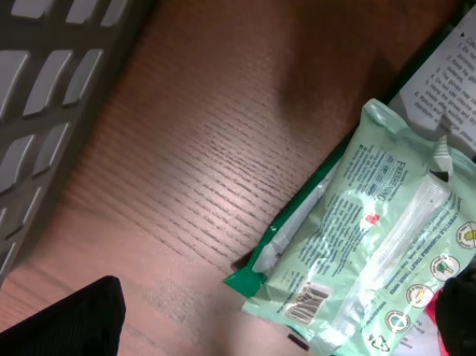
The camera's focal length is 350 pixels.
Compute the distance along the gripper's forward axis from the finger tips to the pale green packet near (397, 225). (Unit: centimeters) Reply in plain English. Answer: The approach depth from the fingertips to the pale green packet near (397, 225) is about 6.5 cm.
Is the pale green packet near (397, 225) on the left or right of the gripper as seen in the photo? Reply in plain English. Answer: Compared with the jaws, the pale green packet near (397, 225) is off to the right.
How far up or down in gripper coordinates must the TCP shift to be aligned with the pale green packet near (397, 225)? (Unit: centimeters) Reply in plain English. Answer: In the tool frame, the vertical correction needed to align with the pale green packet near (397, 225) is 2.1 cm down.
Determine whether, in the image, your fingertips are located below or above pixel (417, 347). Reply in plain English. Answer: In the image, the fingertips are above pixel (417, 347).
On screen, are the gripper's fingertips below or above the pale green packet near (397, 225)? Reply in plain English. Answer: The gripper's fingertips appear below the pale green packet near (397, 225) in the image.
